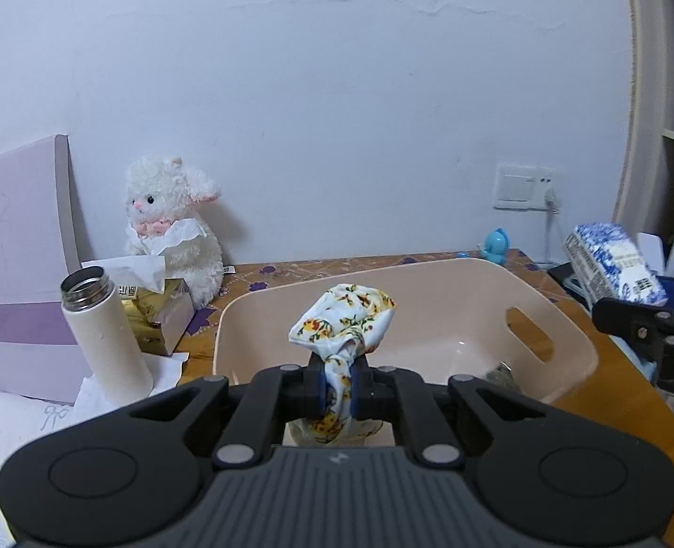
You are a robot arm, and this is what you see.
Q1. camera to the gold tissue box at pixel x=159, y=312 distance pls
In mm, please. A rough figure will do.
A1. About 402mm.

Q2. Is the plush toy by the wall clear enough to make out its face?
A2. Yes, its eye and pink nose can be made out.

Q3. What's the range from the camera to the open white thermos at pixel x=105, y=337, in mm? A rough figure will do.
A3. About 289mm.

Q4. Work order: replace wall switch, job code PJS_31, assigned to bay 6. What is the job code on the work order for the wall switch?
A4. The job code is PJS_31.

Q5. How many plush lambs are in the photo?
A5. There is one plush lamb.

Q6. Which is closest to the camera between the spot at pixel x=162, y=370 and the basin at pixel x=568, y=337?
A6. The basin.

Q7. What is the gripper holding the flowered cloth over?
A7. A beige basin

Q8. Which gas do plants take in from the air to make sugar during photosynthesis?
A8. Plants take in carbon dioxide.

